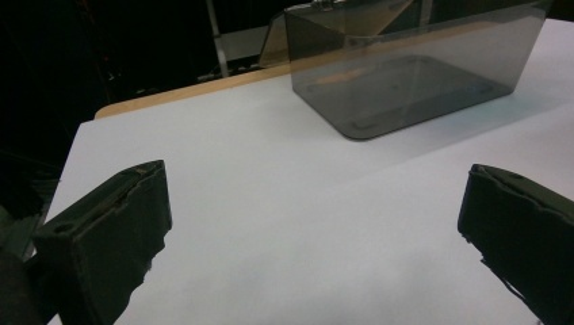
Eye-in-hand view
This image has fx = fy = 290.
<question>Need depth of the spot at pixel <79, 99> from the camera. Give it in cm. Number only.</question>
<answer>128.2</answer>
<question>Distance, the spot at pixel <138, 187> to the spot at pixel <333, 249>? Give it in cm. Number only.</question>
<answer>14.8</answer>
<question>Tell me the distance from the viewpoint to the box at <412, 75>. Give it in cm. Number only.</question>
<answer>26.3</answer>
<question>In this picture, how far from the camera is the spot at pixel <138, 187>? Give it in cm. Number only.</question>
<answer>7.3</answer>
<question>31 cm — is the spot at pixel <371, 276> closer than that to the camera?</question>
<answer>yep</answer>
